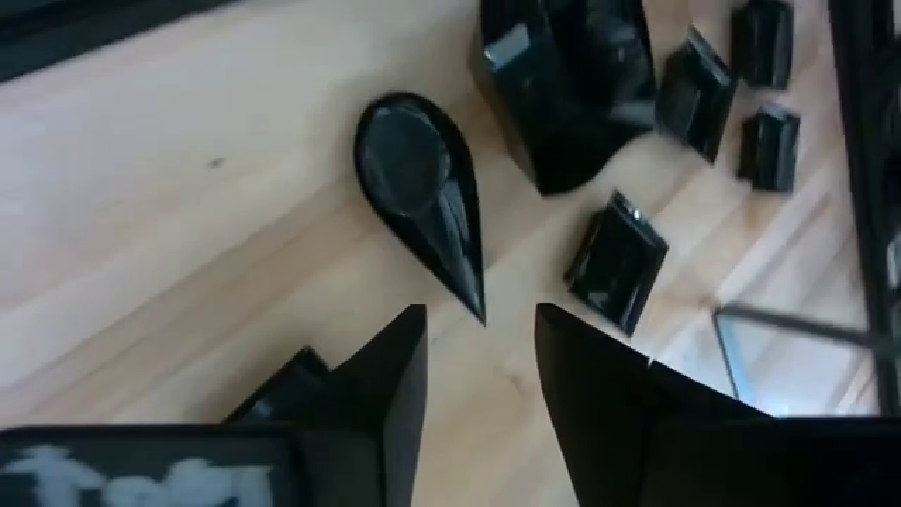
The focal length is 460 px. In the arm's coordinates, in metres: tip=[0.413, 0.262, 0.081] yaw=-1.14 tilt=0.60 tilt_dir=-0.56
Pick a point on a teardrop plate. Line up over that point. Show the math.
Teardrop plate: pixel (420, 193)
Going straight down, the gripper lands at: (366, 289)
Gap right in the picture ≈ 0.018 m
Gap up in the picture ≈ 0.038 m
Picture right, in the arm's axes = (cos(yaw), sin(yaw)) = (cos(-1.14), sin(-1.14)) = (0.418, -0.909)
Picture up, in the arm's axes = (-sin(yaw), cos(yaw)) = (0.909, 0.418)
Move = gap right · picture right + gap up · picture up = 0.018 · (0.418, -0.909) + 0.038 · (0.909, 0.418) = (0.042, 0.000) m
New position = tip + move = (0.413, 0.262) + (0.042, 0.000) = (0.455, 0.262) m
Length of the move = √(0.042² + 0.000²) = 0.042 m
Lined up to begin with (within 0.02 m)? 0.042 ≥ 0.02, so no
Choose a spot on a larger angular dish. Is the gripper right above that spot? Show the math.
Larger angular dish: pixel (570, 85)
Going straight down, the gripper lands at: (366, 289)
Gap right in the picture ≈ 0.092 m
Gap up in the picture ≈ 0.091 m
Picture right, in the arm's axes = (cos(yaw), sin(yaw)) = (cos(-1.14), sin(-1.14)) = (0.418, -0.909)
Picture up, in the arm's axes = (-sin(yaw), cos(yaw)) = (0.909, 0.418)
Move = gap right · picture right + gap up · picture up = 0.092 · (0.418, -0.909) + 0.091 · (0.909, 0.418) = (0.121, -0.046) m
New position = tip + move = (0.413, 0.262) + (0.121, -0.046) = (0.534, 0.216) m
Length of the move = √(0.121² + (-0.046)²) = 0.129 m
Lined up (within 0.02 m)? 0.129 ≥ 0.02, so no
